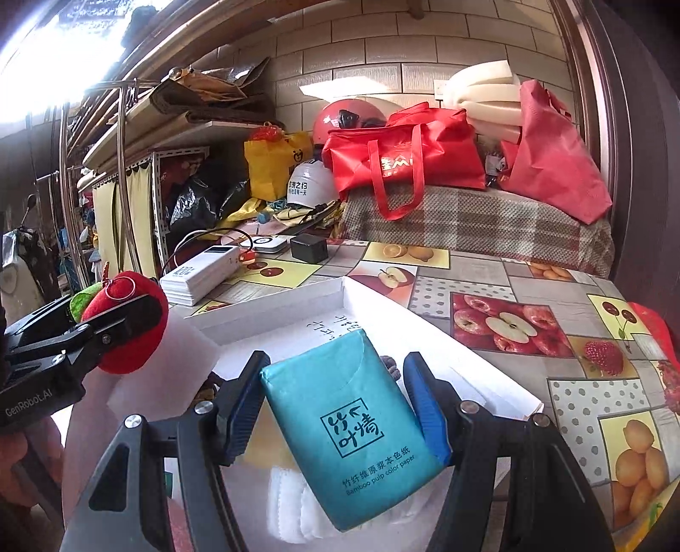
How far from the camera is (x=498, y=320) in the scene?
27.6cm

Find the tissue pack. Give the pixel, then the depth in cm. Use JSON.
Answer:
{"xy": [353, 421], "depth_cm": 8.5}

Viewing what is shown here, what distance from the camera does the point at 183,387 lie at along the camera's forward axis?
0.138 m

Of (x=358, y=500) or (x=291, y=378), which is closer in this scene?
(x=358, y=500)

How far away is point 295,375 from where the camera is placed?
0.097 metres

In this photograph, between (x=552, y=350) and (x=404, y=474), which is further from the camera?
(x=552, y=350)

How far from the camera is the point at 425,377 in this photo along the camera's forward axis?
0.306ft

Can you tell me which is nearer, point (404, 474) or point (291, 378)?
point (404, 474)

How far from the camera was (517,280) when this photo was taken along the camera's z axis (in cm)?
36.0

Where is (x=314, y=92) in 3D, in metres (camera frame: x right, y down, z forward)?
(-0.090, -0.788, 0.840)

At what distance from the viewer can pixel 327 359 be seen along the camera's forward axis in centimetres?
10.2

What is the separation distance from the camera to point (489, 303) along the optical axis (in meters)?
0.310

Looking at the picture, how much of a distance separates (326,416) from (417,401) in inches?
1.37

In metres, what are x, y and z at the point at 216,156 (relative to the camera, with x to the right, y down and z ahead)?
(-0.548, -0.599, 0.998)

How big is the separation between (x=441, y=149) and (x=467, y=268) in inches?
11.05

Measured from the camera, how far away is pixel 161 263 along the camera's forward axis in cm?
90.7

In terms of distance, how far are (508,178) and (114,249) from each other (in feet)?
5.817

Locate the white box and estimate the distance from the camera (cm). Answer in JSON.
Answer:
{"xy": [272, 316], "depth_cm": 27.0}

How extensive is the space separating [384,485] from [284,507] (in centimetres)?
8.8
